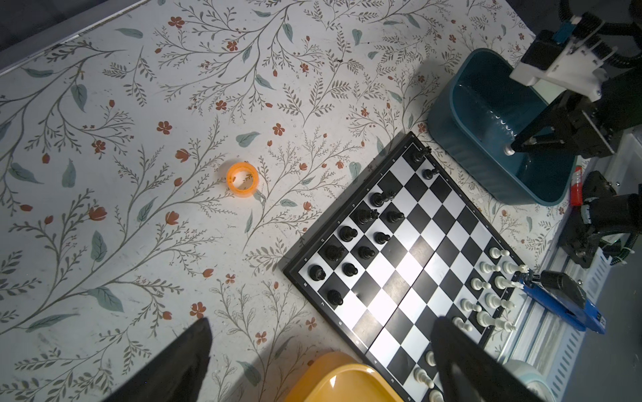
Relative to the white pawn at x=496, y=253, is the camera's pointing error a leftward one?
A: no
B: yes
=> B
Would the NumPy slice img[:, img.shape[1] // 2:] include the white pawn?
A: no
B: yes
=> B
